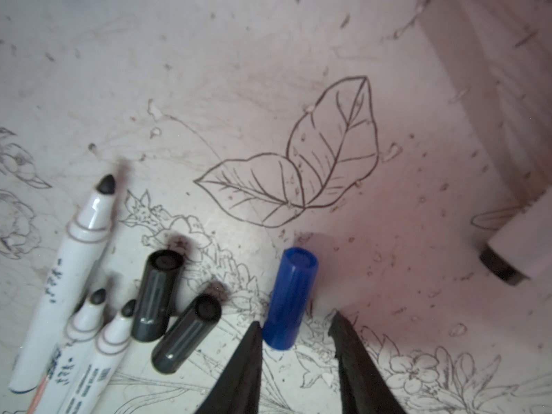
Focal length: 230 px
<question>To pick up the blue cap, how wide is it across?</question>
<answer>1.3 centimeters.</answer>
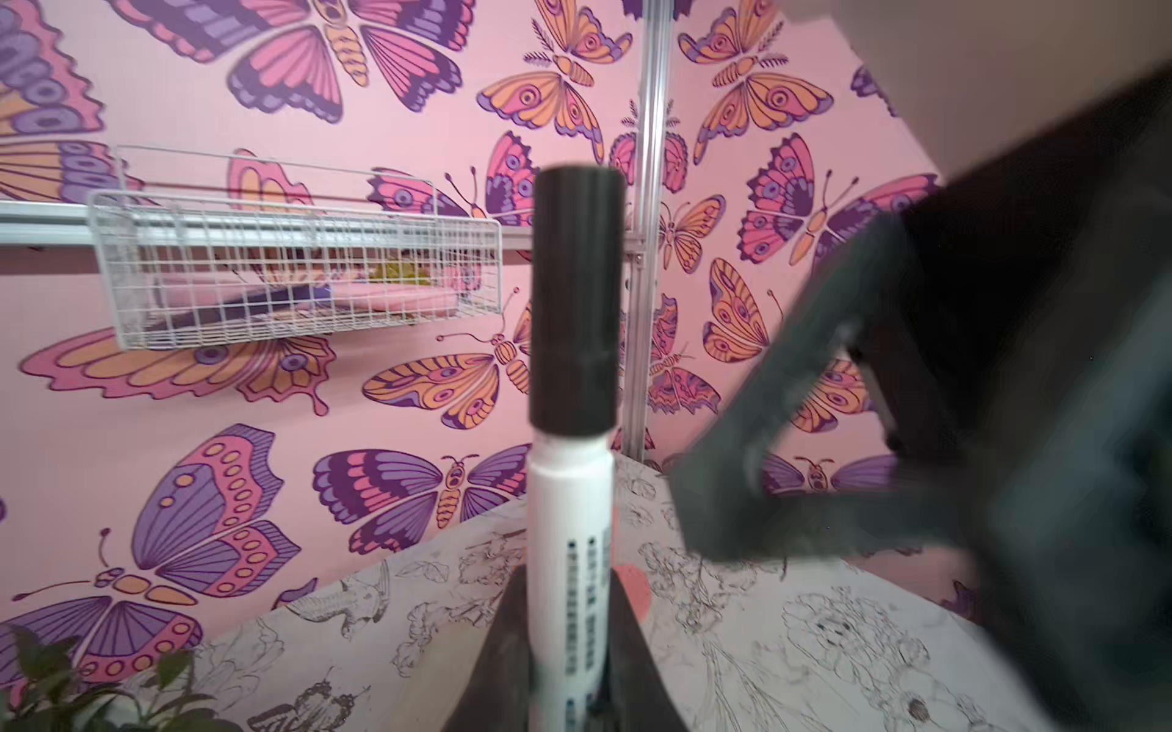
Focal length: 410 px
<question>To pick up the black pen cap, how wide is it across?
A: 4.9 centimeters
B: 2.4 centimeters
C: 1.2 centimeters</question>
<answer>C</answer>
